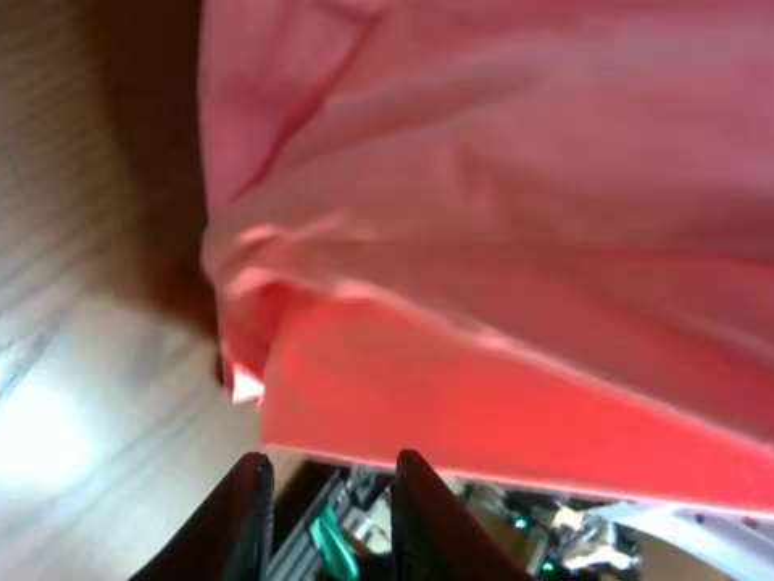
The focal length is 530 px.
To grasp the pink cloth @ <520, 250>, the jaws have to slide right.
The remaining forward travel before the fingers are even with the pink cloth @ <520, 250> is 7.0 cm.
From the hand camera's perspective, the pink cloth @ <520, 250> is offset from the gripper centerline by 1.6 cm up.
